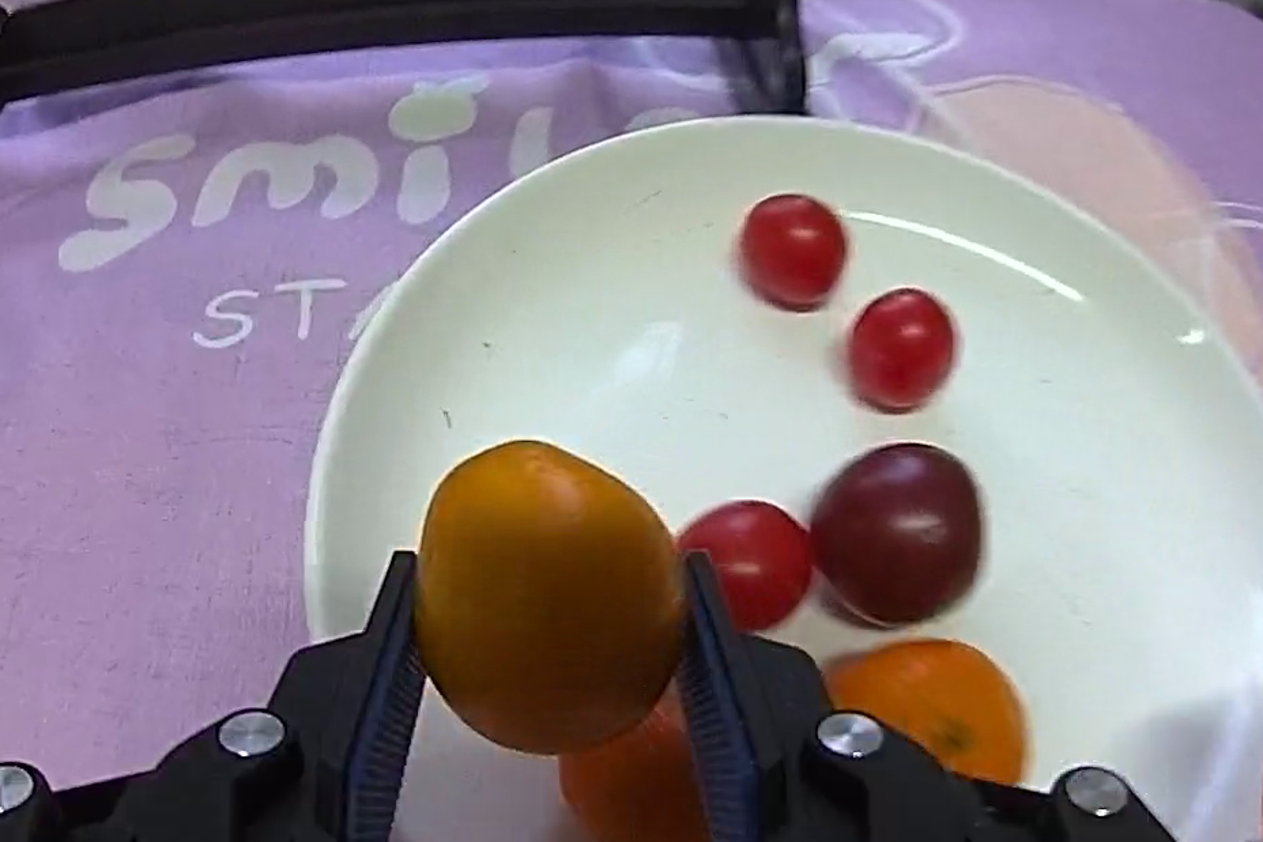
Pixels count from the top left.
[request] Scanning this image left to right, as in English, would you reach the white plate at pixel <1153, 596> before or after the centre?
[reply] after
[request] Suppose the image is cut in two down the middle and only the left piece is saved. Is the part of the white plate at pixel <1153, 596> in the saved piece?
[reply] no
